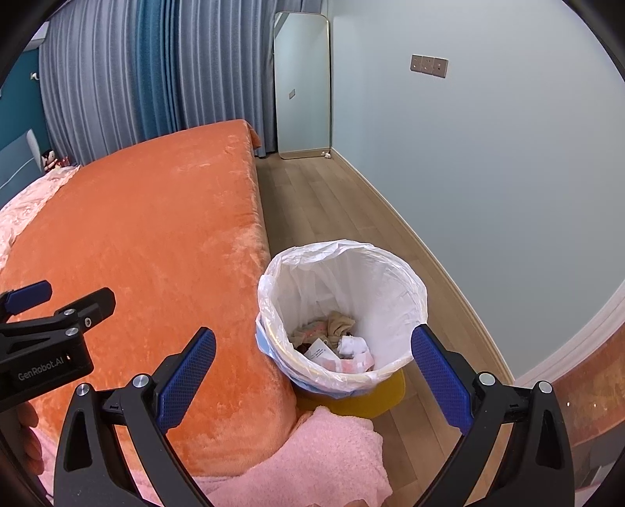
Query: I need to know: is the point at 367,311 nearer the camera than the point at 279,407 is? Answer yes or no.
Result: No.
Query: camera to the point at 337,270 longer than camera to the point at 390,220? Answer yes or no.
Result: No.
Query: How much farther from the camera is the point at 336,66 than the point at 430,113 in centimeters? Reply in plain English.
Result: It's 70.0 centimetres deeper.
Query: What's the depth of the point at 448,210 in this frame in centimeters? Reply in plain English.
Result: Close to 93.9 centimetres.
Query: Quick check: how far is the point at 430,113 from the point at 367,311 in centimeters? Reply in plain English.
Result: They're about 95.6 centimetres apart.
